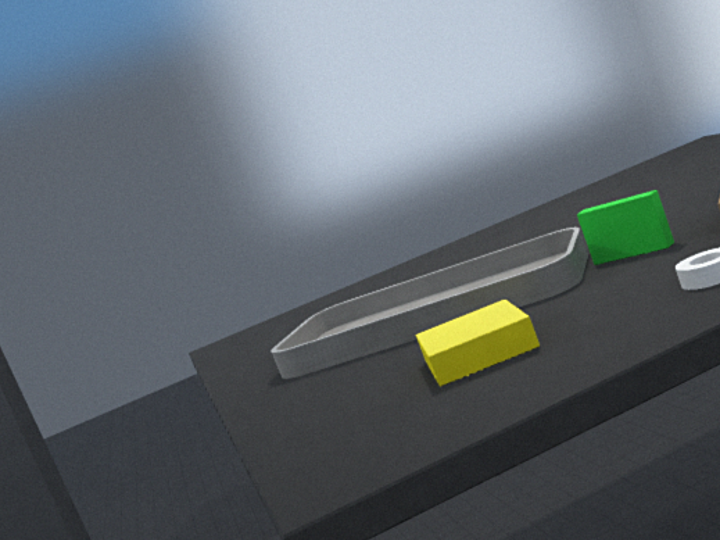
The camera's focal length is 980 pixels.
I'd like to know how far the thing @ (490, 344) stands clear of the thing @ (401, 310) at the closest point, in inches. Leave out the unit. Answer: 3
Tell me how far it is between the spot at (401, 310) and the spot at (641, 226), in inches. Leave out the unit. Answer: 14
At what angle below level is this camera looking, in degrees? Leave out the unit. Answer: 7
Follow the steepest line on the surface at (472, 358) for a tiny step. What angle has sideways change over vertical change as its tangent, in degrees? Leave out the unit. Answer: 0
